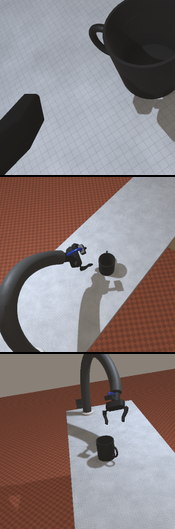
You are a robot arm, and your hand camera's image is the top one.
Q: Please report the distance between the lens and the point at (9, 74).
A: roughly 37.0 centimeters
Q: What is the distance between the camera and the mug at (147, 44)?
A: roughly 28.5 centimeters
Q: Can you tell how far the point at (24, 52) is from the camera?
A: roughly 37.6 centimeters
